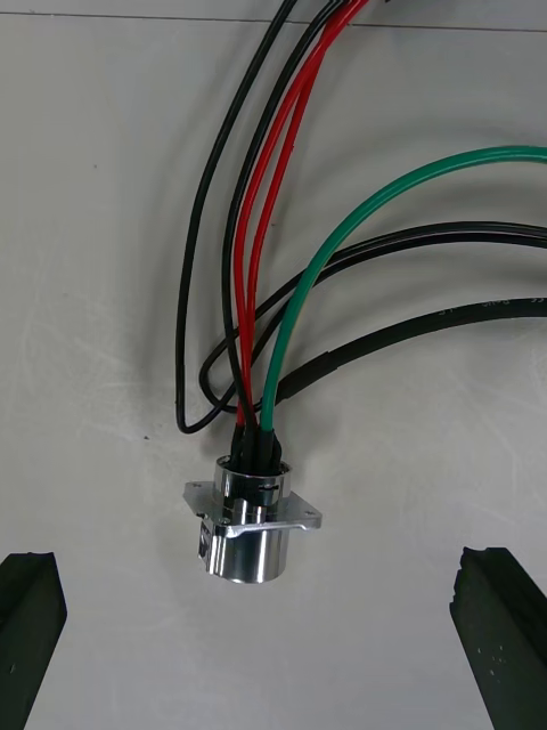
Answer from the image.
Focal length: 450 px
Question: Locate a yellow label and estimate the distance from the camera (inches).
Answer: yellow label not visible

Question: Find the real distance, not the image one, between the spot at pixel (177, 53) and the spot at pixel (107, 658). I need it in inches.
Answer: 8.5 inches

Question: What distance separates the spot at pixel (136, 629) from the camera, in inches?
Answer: 6.9 inches

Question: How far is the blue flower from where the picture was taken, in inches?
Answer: can't see any blue flower

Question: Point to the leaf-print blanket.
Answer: not in frame

